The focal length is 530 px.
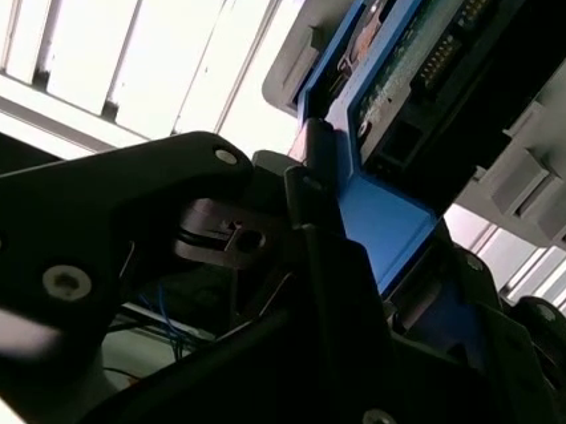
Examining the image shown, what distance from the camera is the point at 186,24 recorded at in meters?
0.278

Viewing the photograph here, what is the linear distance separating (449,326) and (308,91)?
14.4cm

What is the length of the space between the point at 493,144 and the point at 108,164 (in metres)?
0.081

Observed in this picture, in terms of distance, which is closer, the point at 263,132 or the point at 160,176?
the point at 160,176

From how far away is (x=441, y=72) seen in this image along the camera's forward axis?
0.376ft

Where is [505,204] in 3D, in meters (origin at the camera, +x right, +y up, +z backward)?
(0.126, 0.005, -0.289)

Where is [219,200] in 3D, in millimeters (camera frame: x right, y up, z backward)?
(-12, 2, -106)

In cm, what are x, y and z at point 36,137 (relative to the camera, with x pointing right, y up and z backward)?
(-14.4, 4.4, -31.7)

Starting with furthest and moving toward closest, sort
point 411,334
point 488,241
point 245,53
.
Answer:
1. point 488,241
2. point 245,53
3. point 411,334

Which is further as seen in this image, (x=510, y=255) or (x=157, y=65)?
(x=510, y=255)

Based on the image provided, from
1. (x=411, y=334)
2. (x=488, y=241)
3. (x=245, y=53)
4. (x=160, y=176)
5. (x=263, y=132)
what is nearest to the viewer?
(x=160, y=176)

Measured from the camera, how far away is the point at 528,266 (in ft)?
1.113

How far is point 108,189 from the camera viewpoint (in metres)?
0.089

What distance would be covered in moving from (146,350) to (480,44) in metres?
1.339

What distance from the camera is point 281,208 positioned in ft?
0.376

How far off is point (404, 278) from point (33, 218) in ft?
0.291

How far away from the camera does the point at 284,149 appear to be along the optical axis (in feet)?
1.018

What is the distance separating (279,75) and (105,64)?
96 mm

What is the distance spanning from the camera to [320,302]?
0.263ft

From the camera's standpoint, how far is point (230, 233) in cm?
10.9

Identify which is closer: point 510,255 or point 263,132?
point 263,132

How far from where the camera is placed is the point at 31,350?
0.067 m

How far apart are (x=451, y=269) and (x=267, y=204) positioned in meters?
0.045
